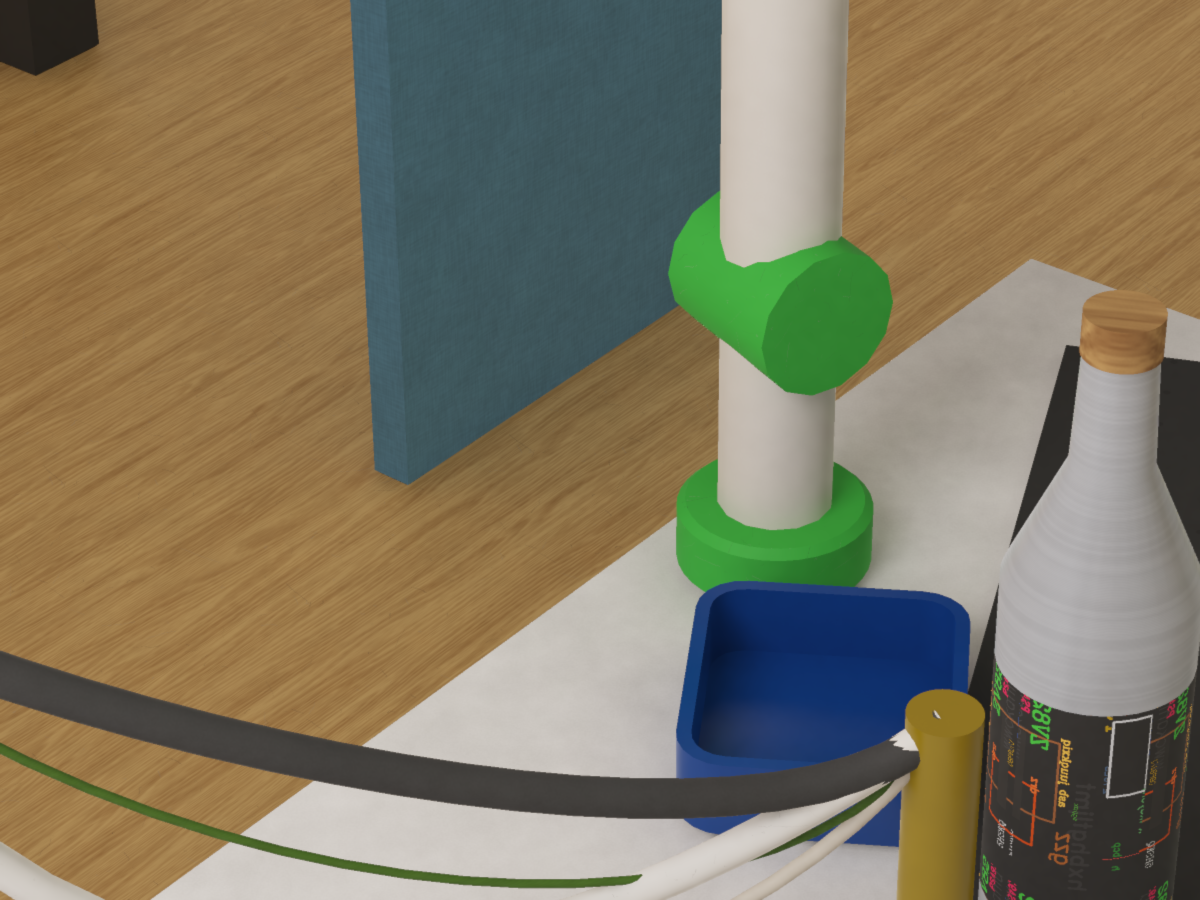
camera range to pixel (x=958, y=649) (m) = 1.51
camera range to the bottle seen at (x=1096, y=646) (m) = 1.27
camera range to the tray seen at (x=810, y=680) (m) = 1.55
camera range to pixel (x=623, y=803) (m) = 1.13
